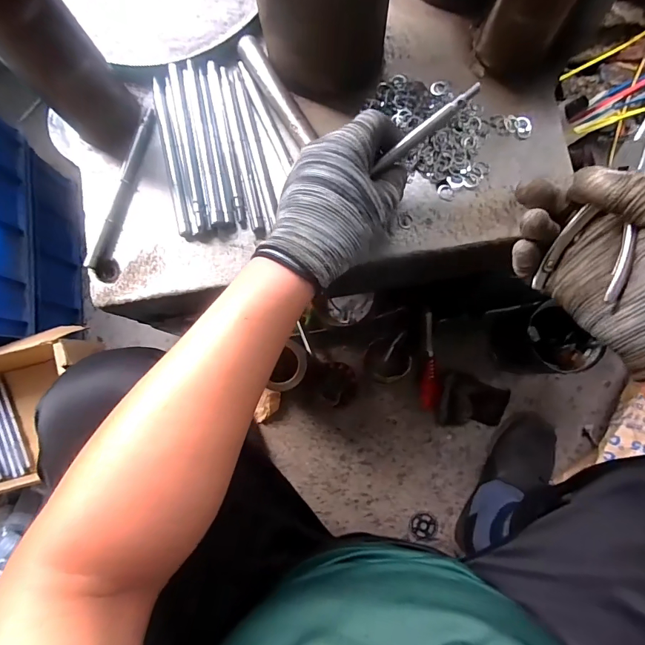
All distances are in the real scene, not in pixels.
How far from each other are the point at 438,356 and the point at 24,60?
28.69 inches

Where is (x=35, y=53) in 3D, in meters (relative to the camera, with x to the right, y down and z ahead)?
(-0.210, -0.198, 0.306)

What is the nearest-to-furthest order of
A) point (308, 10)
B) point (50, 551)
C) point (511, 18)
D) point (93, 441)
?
point (50, 551) < point (93, 441) < point (308, 10) < point (511, 18)

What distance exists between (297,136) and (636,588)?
477 millimetres

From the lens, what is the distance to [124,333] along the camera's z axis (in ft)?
2.71

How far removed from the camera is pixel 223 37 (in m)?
0.39

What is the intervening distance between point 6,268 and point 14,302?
5.5 centimetres

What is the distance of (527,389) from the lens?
791 millimetres

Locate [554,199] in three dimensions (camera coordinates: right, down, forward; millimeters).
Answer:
(176, -93, 314)

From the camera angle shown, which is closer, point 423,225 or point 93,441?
point 93,441

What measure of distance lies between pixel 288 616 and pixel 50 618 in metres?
0.17

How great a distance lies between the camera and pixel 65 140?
0.41 m

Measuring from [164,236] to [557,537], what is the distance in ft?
1.57

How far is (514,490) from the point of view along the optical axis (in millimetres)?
656

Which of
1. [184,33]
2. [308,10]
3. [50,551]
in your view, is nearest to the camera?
[50,551]

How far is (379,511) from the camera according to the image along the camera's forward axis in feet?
2.52

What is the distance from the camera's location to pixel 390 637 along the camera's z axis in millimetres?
285

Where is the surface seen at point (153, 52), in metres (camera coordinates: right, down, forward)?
(-0.160, -0.257, 0.396)

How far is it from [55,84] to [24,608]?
370 millimetres

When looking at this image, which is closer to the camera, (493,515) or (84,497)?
(84,497)

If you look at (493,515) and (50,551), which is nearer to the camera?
(50,551)

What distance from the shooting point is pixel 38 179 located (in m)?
0.76

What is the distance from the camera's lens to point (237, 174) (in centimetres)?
38.8
